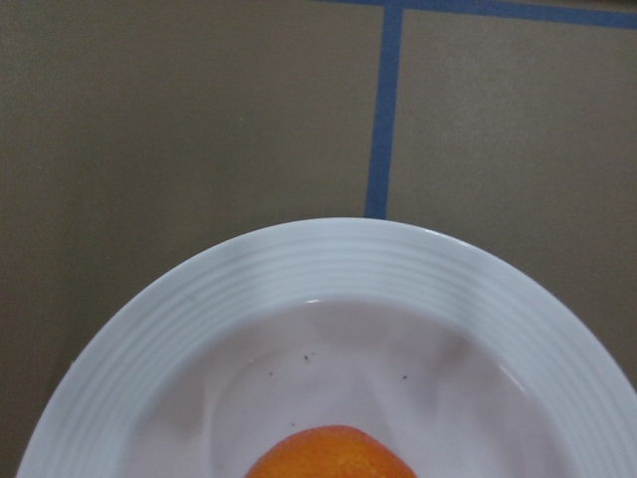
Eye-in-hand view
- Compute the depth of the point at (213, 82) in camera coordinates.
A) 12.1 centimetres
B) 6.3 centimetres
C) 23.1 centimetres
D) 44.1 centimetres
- C
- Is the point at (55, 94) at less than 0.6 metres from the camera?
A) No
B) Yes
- B
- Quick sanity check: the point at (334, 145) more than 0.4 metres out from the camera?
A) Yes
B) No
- B
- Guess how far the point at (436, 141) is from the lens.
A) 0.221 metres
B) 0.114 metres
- A
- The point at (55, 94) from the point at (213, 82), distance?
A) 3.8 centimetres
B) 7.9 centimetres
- B
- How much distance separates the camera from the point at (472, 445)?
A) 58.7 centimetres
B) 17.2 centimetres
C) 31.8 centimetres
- B
